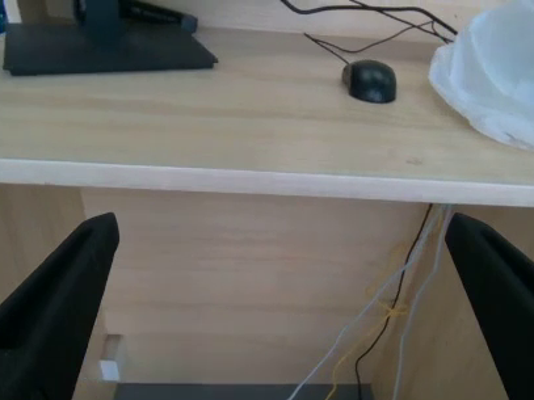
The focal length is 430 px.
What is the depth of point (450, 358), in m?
0.860
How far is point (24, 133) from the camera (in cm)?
32.4
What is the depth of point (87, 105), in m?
0.381
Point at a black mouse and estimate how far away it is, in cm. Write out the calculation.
Position in the image: (369, 79)
Edges: (344, 81), (395, 81)
Span in pixels = 395 - 344 = 51 px
True span ≈ 5.4 cm
Depth = focal length × true span / span in pixels = 430 × 5.4 / 51 = 45.5 cm
